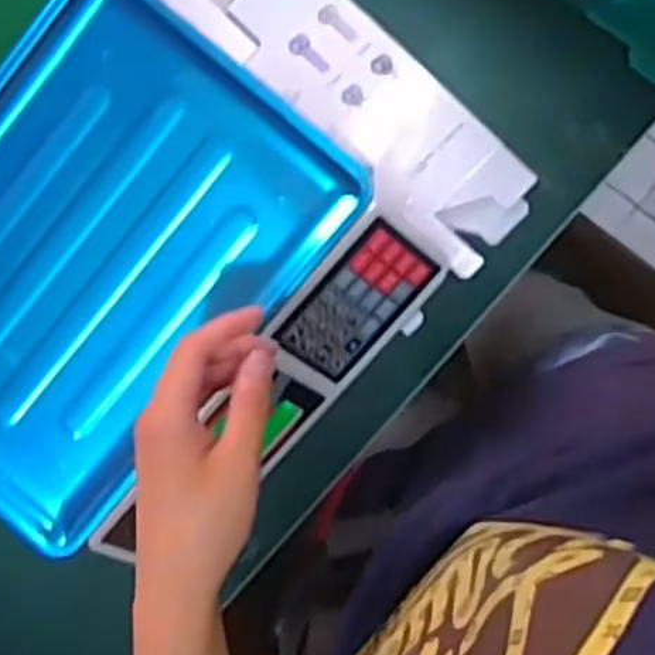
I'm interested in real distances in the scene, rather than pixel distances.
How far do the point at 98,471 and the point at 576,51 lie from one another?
46.1 cm

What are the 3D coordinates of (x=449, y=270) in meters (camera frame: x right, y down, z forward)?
(0.087, -0.046, 0.635)

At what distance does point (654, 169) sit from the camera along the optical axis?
41.27 inches

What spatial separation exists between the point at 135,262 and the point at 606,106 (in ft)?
1.193

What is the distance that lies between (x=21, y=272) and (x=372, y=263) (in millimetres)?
247

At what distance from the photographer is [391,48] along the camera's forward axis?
2.021 ft

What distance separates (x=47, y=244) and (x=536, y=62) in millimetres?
385

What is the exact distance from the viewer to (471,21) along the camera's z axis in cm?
62.8

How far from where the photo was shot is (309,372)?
631 mm

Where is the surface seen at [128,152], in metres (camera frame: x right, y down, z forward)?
(-0.137, -0.122, 0.551)

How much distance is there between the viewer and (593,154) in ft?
2.104

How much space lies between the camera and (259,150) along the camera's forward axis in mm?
538

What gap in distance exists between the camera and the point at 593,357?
646 millimetres

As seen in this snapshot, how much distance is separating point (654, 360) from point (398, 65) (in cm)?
27.1

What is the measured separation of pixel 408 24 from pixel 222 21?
143 millimetres

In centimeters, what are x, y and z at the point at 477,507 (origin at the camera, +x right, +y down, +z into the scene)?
(8.3, 9.9, 51.4)

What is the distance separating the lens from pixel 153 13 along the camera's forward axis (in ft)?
1.662

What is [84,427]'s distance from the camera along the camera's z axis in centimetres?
58.8
